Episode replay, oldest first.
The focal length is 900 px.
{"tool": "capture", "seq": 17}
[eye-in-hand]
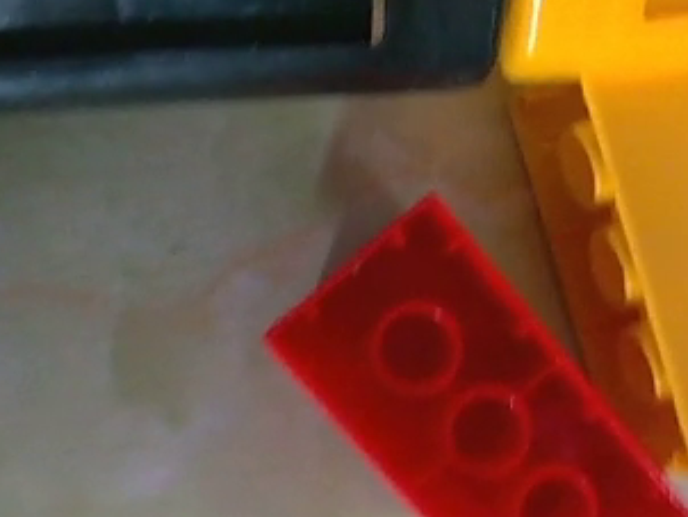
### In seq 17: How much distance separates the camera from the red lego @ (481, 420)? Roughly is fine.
5 inches

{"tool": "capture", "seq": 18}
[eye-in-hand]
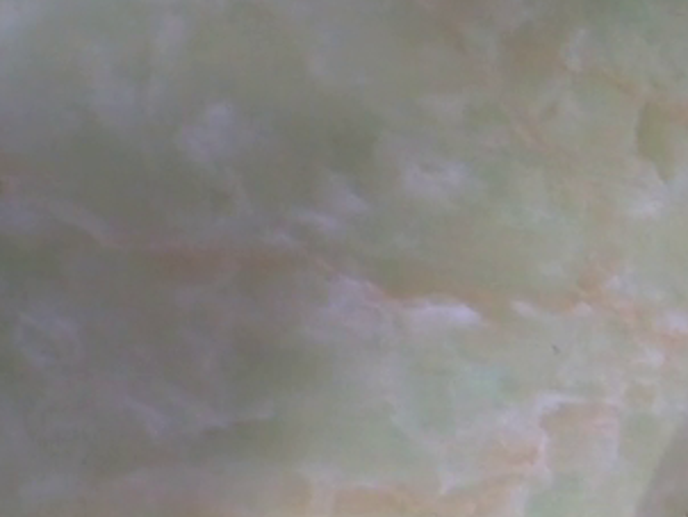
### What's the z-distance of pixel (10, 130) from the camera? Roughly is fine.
7 inches

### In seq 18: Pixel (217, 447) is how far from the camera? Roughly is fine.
7 inches

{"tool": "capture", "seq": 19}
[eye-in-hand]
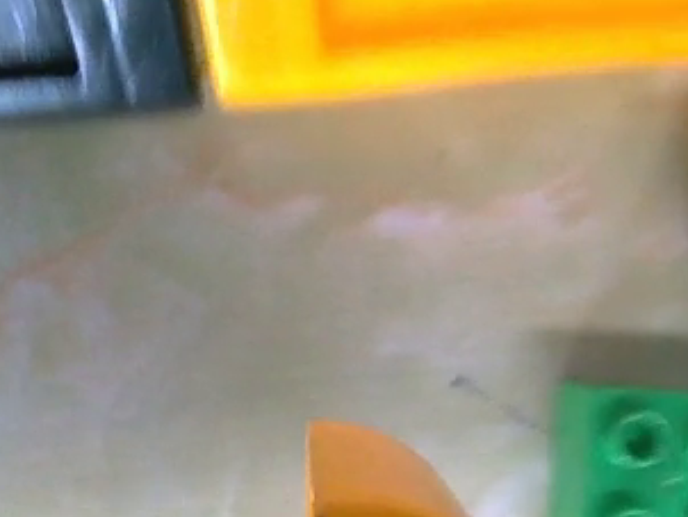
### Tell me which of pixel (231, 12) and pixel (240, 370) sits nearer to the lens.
Pixel (231, 12)

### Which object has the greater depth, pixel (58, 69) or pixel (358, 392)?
Pixel (358, 392)

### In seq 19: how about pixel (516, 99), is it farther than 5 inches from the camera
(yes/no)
Yes

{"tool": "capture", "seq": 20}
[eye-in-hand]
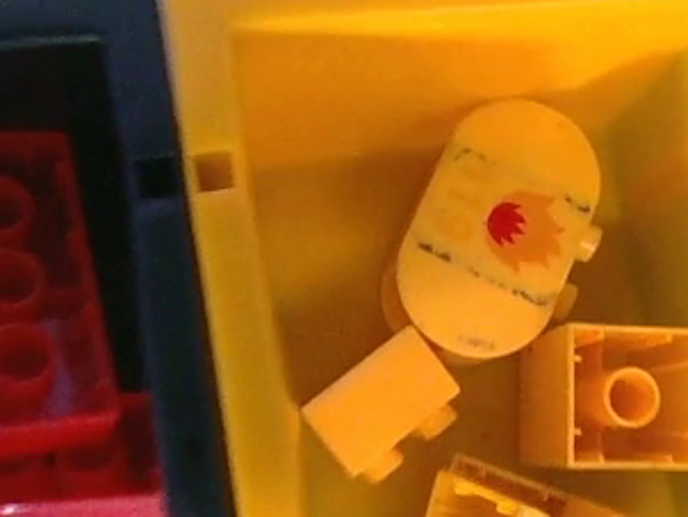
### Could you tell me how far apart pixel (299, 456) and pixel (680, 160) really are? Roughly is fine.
5 inches

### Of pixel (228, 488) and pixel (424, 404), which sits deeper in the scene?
Pixel (424, 404)

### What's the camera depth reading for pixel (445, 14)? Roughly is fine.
7 inches

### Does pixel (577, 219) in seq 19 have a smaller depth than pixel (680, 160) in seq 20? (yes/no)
Yes

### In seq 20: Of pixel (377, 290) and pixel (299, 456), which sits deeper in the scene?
Pixel (377, 290)

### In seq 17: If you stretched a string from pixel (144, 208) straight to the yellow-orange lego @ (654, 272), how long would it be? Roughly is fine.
3 inches

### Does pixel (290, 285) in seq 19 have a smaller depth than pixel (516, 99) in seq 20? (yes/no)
Yes

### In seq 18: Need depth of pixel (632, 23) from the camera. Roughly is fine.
9 inches

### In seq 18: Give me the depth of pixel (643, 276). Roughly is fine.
8 inches

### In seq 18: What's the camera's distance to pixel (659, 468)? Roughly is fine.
8 inches

